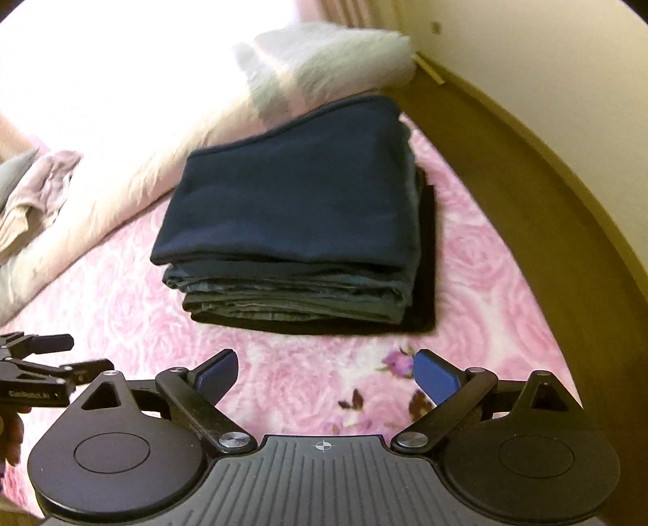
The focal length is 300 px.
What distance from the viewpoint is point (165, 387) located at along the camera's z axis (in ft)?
0.25

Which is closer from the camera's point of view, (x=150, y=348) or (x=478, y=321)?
(x=478, y=321)

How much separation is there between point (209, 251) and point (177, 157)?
46.6 cm

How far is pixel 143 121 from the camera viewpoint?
765mm

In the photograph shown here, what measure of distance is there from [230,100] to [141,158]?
28.8cm

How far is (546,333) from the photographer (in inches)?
11.20

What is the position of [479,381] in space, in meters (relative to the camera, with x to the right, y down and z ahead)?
(0.050, 0.032, 0.082)

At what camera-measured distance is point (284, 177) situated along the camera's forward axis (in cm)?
35.3

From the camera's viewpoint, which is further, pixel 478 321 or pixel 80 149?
pixel 80 149

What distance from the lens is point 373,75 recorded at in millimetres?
586

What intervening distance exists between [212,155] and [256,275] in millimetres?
219

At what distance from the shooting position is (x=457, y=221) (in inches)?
15.60

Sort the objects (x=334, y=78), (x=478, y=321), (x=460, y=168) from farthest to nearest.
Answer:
(x=460, y=168), (x=334, y=78), (x=478, y=321)

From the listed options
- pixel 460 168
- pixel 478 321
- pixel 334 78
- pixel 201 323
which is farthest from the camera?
pixel 460 168

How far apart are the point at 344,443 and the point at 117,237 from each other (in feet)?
2.82

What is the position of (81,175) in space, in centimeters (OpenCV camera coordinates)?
(-90.9, -39.7, 80.2)

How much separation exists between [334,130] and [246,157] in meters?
0.13

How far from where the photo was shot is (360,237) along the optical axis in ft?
0.94

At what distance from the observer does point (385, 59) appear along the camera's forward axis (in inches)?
21.93

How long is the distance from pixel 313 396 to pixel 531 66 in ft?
4.86

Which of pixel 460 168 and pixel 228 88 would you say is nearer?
pixel 228 88

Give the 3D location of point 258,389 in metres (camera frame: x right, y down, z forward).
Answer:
(-0.083, 0.144, 0.367)

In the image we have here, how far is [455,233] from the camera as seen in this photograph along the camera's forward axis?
1.268ft
